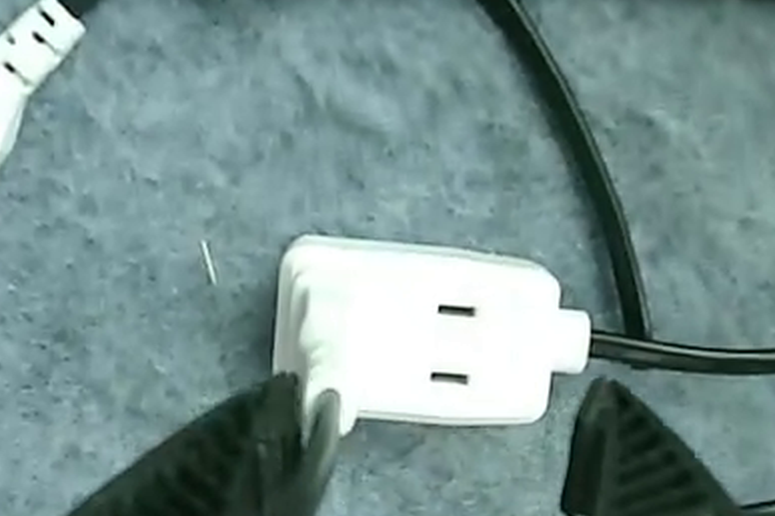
Input: 5 cm: is the white two-slot outlet socket wider than that?
Output: no
Input: Estimate the actual length of the white two-slot outlet socket. Answer in cm.
Output: 6 cm
